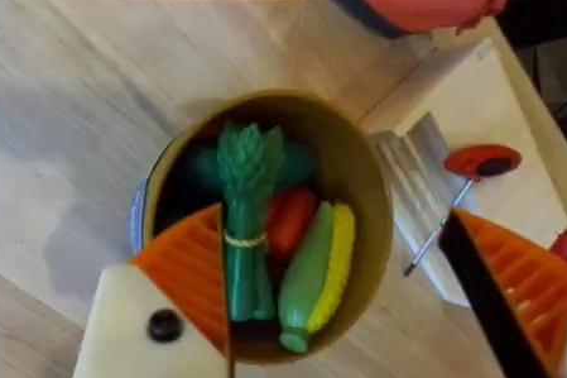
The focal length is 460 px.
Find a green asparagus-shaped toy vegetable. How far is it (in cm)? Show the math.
Position in the image: (250, 149)
Edge pixels: (251, 125), (251, 319)
Span in the image = 319 - 125 = 194 px
Actual span ≈ 10.6 cm
Distance from the camera = focal length · actual span / span in the image = 460 · 10.6 / 194 = 25.1 cm
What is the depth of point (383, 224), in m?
0.27
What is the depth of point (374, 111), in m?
0.38
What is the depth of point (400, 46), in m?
0.40
